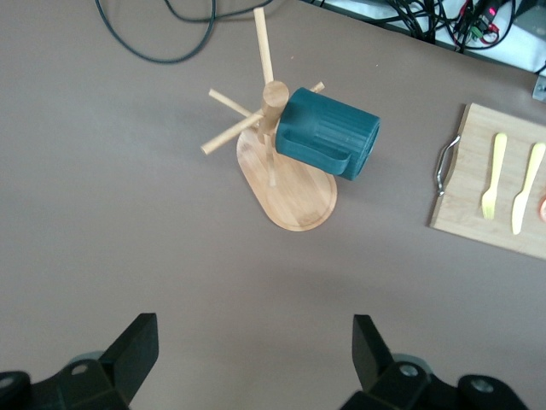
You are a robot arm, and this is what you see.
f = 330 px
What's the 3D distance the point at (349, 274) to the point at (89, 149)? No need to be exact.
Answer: Roughly 52 centimeters.
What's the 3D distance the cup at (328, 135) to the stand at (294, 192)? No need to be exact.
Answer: Roughly 25 centimeters.
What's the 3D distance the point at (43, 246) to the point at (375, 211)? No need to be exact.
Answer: Roughly 60 centimeters.
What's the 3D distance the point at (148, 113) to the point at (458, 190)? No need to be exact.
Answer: Roughly 58 centimeters.
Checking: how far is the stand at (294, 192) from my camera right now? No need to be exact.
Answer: 60 centimeters from the camera.
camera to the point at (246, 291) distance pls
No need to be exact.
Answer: Roughly 61 centimeters from the viewpoint.
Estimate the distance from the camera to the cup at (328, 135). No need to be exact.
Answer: 35 centimeters or so.
